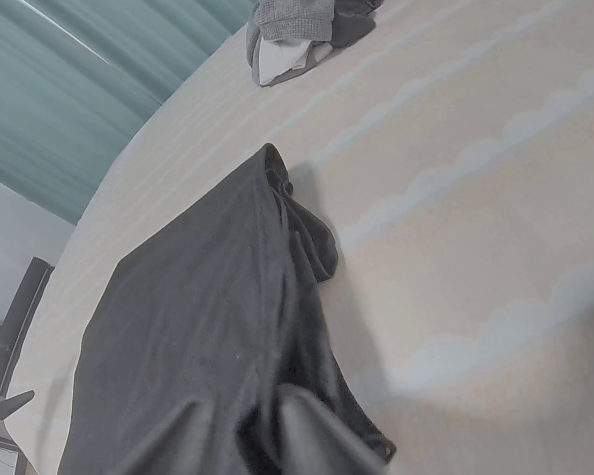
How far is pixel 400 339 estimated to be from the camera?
105 mm

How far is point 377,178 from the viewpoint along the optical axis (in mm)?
156

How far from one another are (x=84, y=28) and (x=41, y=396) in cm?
173.6

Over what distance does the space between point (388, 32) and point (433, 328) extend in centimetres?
26.8

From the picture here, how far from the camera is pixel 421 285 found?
11.2 cm

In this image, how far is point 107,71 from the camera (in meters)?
1.228

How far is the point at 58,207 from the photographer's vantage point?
1.926m

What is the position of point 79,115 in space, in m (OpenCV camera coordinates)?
(-1.391, -0.836, 1.384)

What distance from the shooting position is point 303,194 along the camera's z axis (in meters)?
0.187

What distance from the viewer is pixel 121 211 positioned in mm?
518

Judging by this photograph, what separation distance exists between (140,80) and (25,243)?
1.758 m

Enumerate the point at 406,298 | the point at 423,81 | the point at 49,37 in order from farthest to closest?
the point at 49,37 → the point at 423,81 → the point at 406,298

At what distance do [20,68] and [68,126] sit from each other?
52.0 centimetres

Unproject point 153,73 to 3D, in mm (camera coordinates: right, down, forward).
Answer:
(-777, -956, 1309)

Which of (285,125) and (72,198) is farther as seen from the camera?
(72,198)

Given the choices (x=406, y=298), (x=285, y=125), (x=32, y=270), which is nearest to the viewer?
(x=406, y=298)

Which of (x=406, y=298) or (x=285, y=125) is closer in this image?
(x=406, y=298)

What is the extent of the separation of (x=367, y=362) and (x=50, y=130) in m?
2.302

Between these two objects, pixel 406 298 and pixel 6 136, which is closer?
pixel 406 298

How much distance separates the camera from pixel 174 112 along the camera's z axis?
29.88 inches

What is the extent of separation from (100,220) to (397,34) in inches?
30.53

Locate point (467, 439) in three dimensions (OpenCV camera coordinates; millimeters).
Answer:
(58, 63, 72)

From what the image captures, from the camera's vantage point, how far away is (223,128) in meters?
0.360
